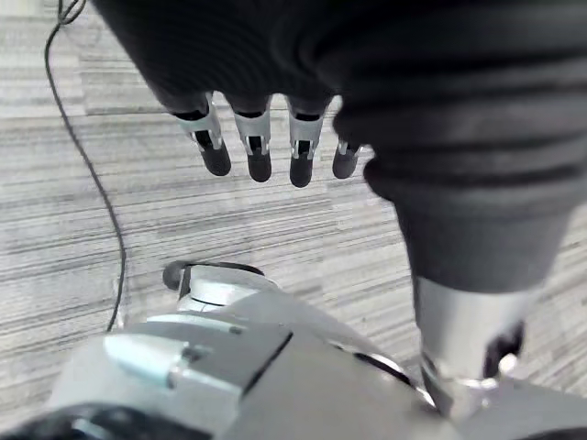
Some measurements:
- Of the spot at (372, 272) and the spot at (221, 244), is the latter farther from the camera?
- No.
- From the camera's point of view, is the spot at (473, 295) more than 10 cm away?
- No.
- From where this photo was taken, how far away is the spot at (135, 146)?
- 51.8 cm from the camera.
- Is the spot at (145, 119) more in the foreground than the spot at (31, 276)?
- No.
- how far between the spot at (221, 244) and the spot at (473, 295)
- About 52.3 cm, straight-line.
- Work out how far the spot at (54, 217) is from the camera's viewpoint.
- 46.6 cm, roughly.
